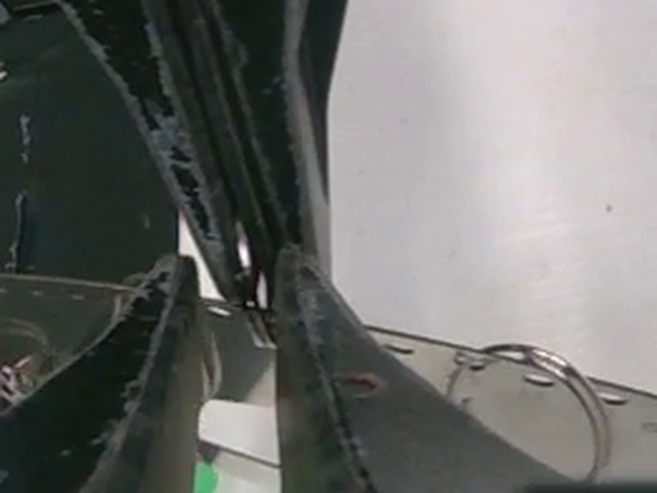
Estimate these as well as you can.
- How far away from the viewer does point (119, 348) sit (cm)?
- about 10.6 centimetres
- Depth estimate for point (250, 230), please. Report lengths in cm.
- about 15.2 centimetres
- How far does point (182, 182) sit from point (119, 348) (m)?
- about 0.044 metres
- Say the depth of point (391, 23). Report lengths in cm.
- about 40.7 centimetres
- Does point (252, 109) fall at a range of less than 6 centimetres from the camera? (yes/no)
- no
